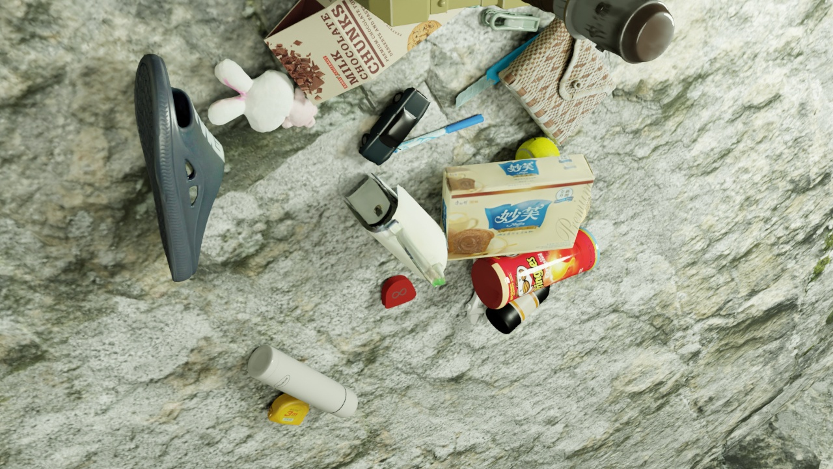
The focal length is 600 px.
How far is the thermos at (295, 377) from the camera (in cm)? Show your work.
Edges: (250, 356), (356, 408)
True size across the view ≈ 19.2 cm
Apparent size = sqrt((356 - 250)^2 + (408 - 356)^2) = 118 px
Depth = focal length * true size / apparent size = 600 * 19.2 / 118 = 97.6 cm
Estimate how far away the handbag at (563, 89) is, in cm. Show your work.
Edges: (527, 111), (594, 45)
True size across the view ≈ 13.4 cm
Apparent size = sqrt((594 - 527)^2 + (111 - 45)^2) = 94 px
Depth = focal length * true size / apparent size = 600 * 13.4 / 94 = 85.5 cm
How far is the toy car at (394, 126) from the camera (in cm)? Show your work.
Edges: (419, 91), (366, 159)
True size across the view ≈ 11.2 cm
Apparent size = sqrt((419 - 366)^2 + (159 - 91)^2) = 86 px
Depth = focal length * true size / apparent size = 600 * 11.2 / 86 = 78.1 cm
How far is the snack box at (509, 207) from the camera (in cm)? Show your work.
Edges: (442, 215), (591, 199)
True size across the view ≈ 22.2 cm
Apparent size = sqrt((591 - 442)^2 + (215 - 199)^2) = 150 px
Depth = focal length * true size / apparent size = 600 * 22.2 / 150 = 88.8 cm
